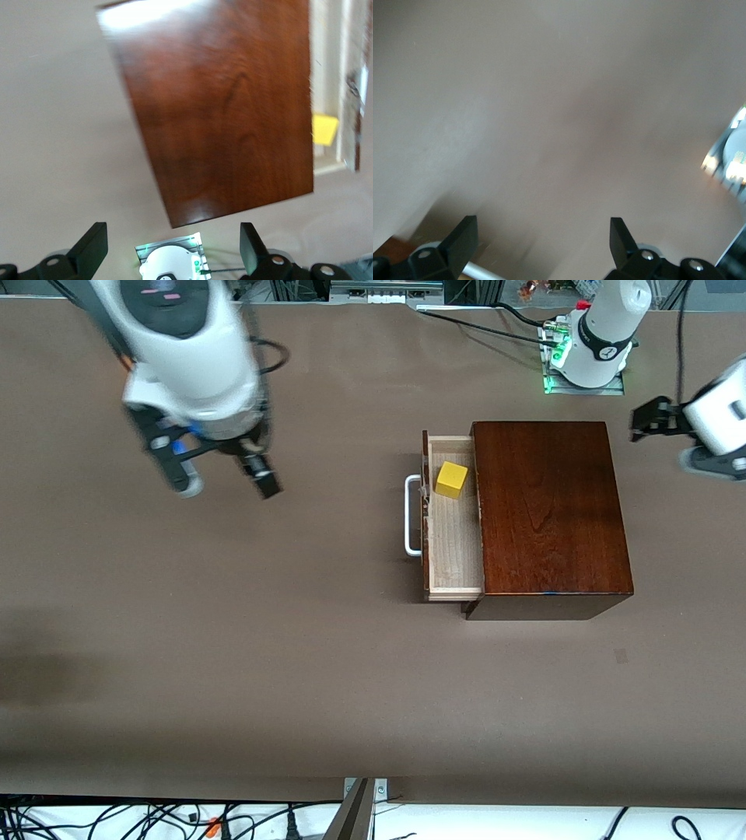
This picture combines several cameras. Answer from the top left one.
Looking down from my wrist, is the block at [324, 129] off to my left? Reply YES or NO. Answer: NO.
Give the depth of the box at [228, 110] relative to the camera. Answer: 12.6 in.
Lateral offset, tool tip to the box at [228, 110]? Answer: Right 2.6 in.
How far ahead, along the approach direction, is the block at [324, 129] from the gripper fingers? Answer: 10.3 in.
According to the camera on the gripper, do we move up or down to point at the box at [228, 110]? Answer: Up.
